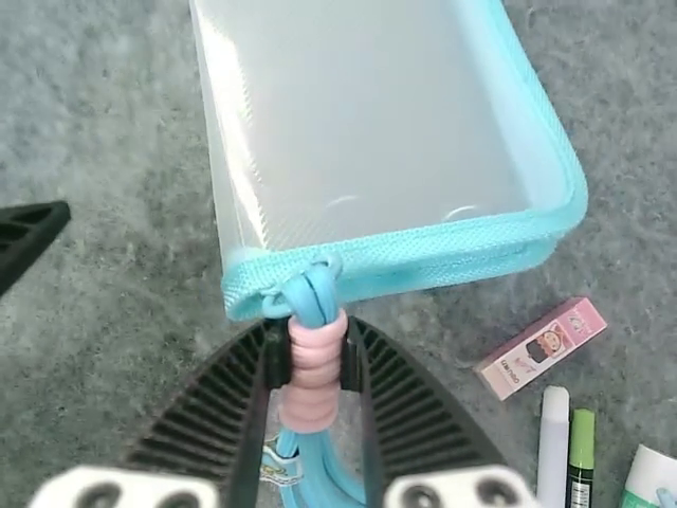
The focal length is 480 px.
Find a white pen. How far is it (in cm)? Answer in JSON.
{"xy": [553, 445], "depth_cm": 21.9}
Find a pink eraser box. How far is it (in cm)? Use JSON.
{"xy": [563, 330], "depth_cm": 21.6}
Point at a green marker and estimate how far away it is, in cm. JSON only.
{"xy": [582, 443], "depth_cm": 22.1}
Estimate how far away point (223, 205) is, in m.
0.22
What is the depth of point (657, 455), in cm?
21.5
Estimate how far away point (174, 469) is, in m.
0.08
